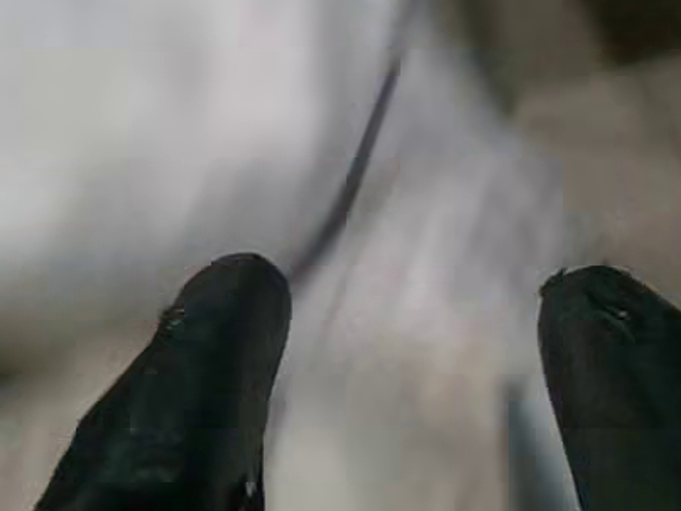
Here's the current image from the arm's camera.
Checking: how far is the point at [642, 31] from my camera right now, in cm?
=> From where the picture was taken, the point at [642, 31] is about 88 cm away.
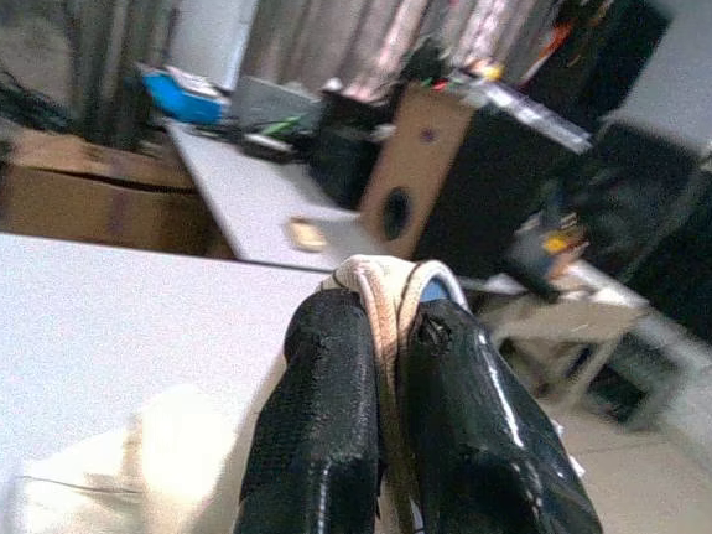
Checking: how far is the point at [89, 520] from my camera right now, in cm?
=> From where the picture was taken, the point at [89, 520] is about 32 cm away.
